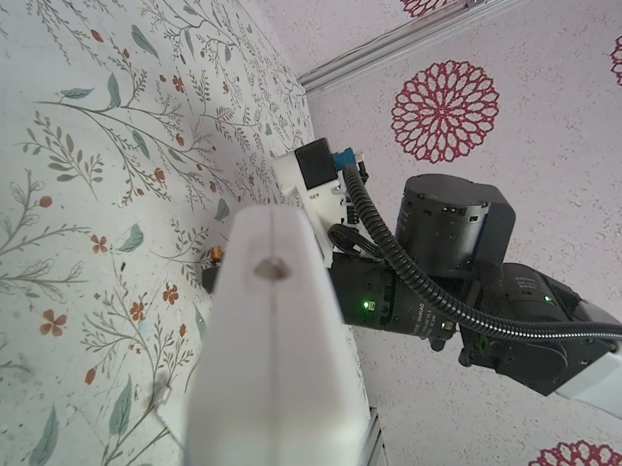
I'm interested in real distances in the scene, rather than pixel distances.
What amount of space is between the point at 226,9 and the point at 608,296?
0.78 m

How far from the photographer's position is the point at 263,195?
46.9 cm

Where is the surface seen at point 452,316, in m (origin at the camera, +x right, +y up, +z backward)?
(0.086, -0.049, -0.223)

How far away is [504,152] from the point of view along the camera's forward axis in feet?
2.43

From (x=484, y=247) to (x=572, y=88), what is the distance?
0.64 metres

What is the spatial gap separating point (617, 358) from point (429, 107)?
25.11 inches

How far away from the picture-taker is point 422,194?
24.7 centimetres

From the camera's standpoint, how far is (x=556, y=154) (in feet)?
2.33

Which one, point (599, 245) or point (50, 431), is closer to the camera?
point (50, 431)

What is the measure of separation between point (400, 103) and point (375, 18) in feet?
0.57

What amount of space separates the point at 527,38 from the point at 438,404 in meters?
0.71

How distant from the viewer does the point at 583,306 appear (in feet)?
0.93

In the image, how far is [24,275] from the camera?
0.16m

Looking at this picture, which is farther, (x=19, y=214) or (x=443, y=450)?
(x=443, y=450)

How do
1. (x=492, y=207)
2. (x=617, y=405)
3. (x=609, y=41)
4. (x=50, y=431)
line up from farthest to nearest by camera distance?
(x=609, y=41) > (x=617, y=405) > (x=492, y=207) > (x=50, y=431)

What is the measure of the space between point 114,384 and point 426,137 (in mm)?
755

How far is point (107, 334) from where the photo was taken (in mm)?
199

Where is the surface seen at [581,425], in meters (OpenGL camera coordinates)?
(0.477, -0.322, -0.662)

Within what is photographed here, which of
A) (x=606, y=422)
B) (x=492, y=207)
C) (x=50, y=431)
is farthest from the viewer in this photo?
(x=606, y=422)

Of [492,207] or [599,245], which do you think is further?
[599,245]

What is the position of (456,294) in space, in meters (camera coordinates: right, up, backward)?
(0.108, -0.044, -0.274)

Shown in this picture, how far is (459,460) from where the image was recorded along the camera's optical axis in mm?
718

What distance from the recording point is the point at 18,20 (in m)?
0.19
